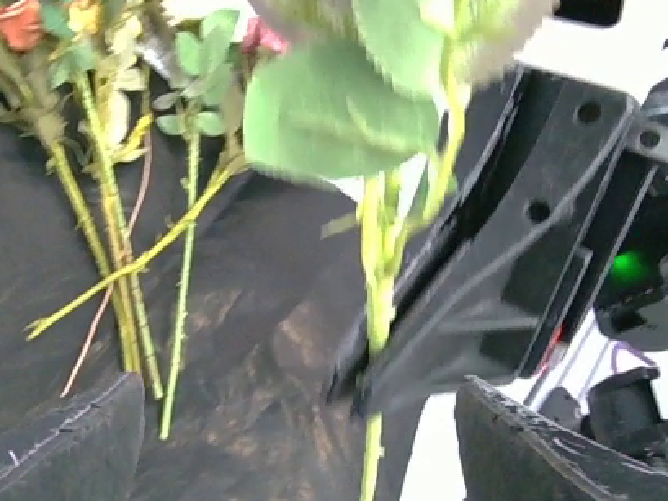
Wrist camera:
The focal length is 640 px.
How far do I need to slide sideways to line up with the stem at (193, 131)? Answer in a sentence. It's 0.10 metres left.
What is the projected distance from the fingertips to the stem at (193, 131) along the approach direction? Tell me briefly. Roughly 0.39 metres.
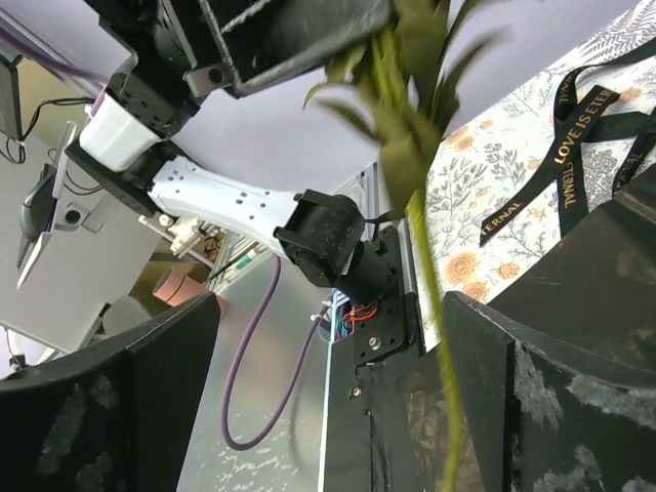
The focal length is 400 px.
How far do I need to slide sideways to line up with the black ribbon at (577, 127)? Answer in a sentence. It's 0.25 metres right.
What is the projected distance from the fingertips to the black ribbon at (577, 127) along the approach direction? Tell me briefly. Roughly 0.26 metres.
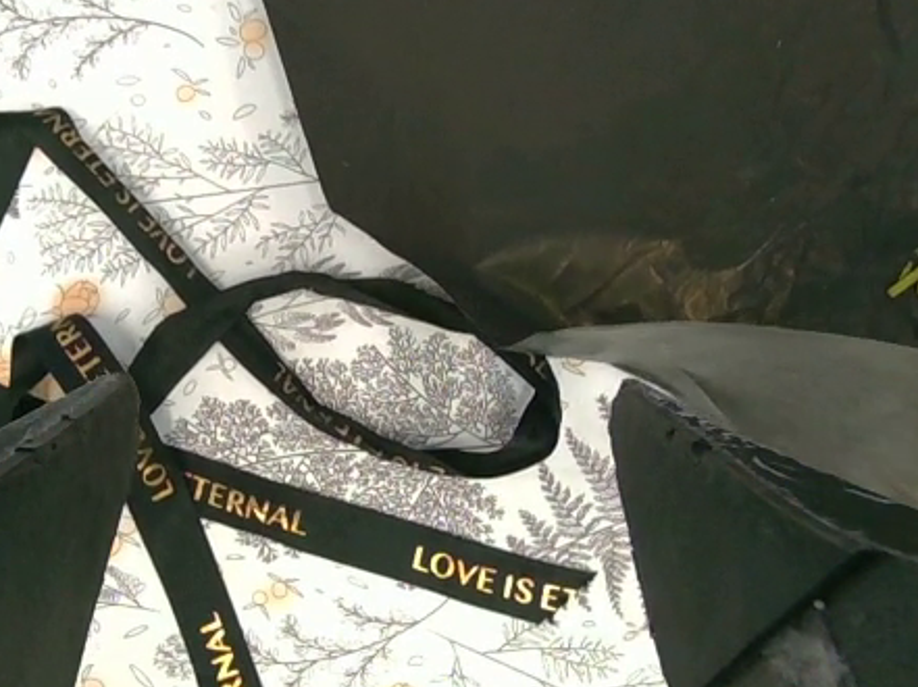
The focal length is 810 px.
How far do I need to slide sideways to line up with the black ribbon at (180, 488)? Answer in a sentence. It's 0.08 metres left.
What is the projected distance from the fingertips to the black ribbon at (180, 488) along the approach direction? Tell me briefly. Roughly 0.08 metres.
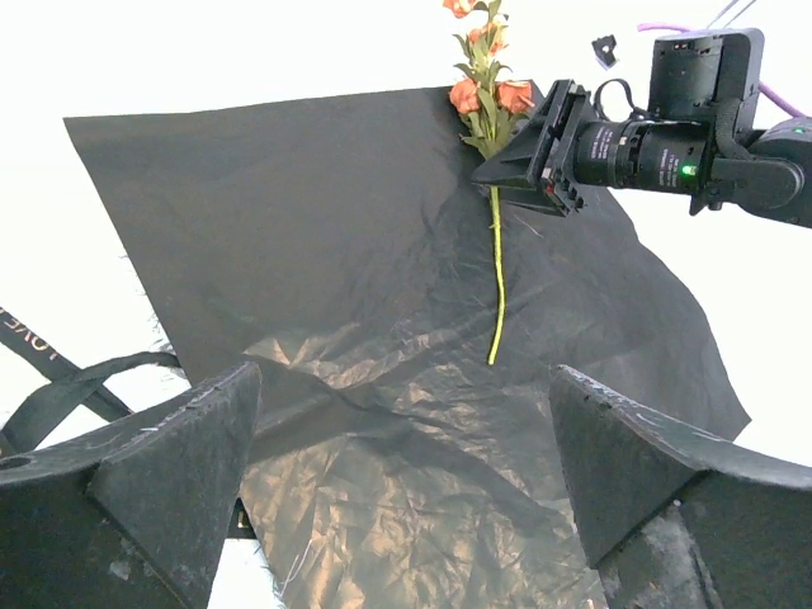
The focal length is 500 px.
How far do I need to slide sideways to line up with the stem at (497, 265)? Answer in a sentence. It's 0.09 metres right.
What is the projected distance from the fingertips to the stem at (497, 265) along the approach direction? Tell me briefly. Roughly 0.28 metres.
